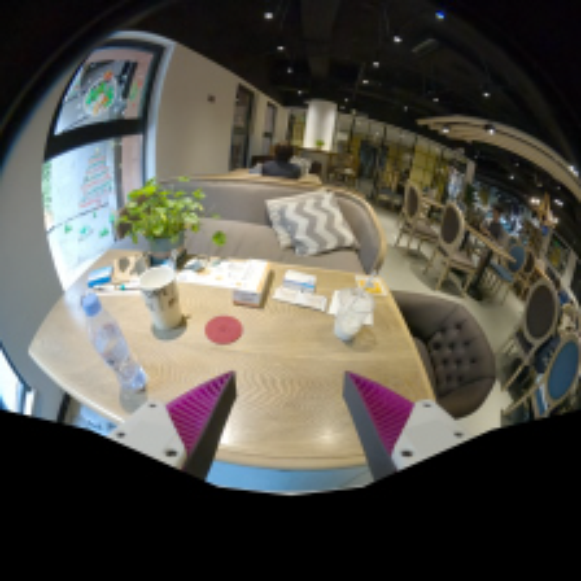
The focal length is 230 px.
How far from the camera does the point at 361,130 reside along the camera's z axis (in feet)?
15.341

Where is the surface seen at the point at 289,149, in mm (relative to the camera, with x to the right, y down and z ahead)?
(-27, -1382, 1930)

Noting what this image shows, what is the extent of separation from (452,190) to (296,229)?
625.9cm

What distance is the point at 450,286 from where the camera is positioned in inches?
92.44

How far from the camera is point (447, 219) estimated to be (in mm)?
1971

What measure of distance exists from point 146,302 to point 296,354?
35.3 cm

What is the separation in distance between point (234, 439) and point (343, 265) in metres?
1.125

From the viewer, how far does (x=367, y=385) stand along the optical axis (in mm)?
122

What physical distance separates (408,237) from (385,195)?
2.247 m

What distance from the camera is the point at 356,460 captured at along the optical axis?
0.294m

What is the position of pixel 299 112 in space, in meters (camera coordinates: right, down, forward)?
(0.208, -4.812, 4.766)

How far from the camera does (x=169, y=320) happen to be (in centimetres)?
46.8

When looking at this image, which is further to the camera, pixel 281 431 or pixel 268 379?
pixel 268 379

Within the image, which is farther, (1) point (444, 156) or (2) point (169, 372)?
(1) point (444, 156)

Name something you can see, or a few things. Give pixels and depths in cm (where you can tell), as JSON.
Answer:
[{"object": "round wooden table", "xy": [273, 390], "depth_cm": 40.6}, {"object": "patterned cushion", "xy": [307, 224], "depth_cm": 134.0}, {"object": "small red coaster", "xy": [224, 330], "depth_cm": 51.1}, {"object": "white cup", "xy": [351, 317], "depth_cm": 49.8}, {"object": "clear plastic water bottle", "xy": [107, 341]}, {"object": "grey armchair", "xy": [447, 343], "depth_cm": 78.0}]

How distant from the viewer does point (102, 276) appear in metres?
0.553

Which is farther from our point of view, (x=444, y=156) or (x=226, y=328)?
(x=444, y=156)

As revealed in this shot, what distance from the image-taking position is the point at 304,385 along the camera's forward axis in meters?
0.424
